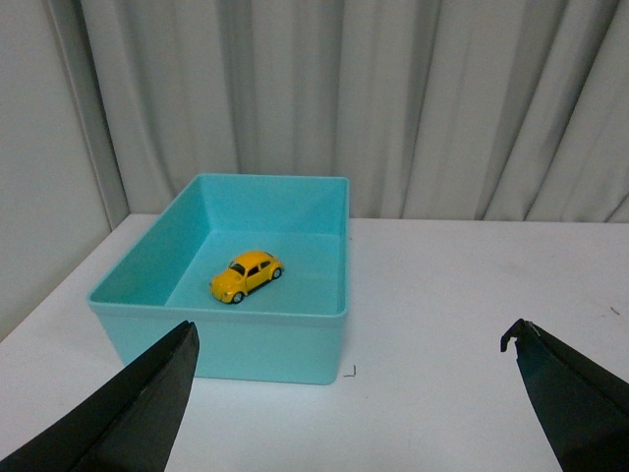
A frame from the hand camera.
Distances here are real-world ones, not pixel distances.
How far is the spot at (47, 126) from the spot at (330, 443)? Roughly 52.2 cm.
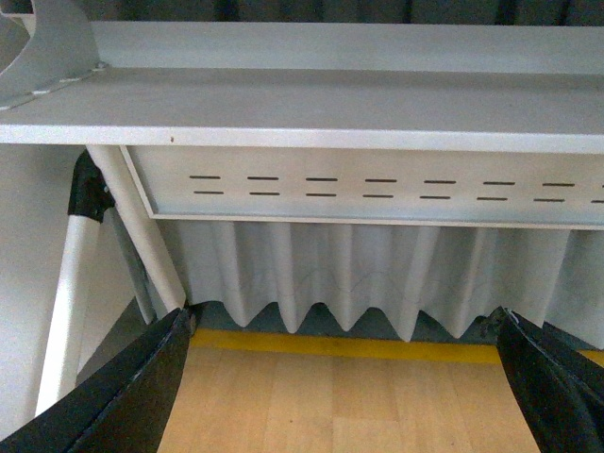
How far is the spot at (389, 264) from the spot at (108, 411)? Roughly 69.0 cm.
